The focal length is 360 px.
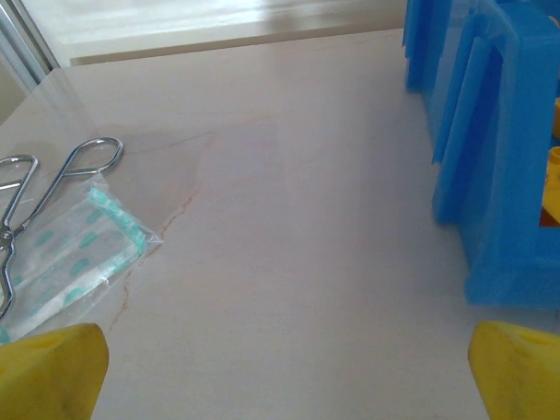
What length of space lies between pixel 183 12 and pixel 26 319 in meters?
0.342

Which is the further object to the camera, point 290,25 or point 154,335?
point 290,25

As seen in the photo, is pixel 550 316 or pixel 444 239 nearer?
pixel 550 316

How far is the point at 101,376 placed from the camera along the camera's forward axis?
0.094m

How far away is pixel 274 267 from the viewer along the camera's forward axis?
0.629ft

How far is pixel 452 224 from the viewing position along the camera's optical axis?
0.638ft

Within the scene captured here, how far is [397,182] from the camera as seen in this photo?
0.728ft

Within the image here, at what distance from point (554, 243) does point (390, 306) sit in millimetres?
73

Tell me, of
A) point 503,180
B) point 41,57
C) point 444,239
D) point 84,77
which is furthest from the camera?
point 41,57

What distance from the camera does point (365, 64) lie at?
0.325m

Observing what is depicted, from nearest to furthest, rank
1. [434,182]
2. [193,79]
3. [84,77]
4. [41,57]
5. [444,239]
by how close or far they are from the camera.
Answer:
[444,239], [434,182], [193,79], [84,77], [41,57]

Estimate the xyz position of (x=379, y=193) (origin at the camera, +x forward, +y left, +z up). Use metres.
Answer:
(0.218, -0.060, 0.010)

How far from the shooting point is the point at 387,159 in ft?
0.778

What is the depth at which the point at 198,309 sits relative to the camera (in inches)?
7.10

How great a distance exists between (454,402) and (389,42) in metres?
0.321

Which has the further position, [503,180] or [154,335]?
[154,335]

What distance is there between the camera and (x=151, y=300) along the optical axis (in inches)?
7.38

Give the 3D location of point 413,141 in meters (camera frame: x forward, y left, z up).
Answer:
(0.246, -0.091, 0.047)

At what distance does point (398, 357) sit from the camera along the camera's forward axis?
0.154 metres

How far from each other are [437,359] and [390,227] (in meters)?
0.072

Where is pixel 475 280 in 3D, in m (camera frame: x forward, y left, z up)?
(0.134, -0.073, -0.026)

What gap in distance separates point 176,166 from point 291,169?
0.084m

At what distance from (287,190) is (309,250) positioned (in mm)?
49
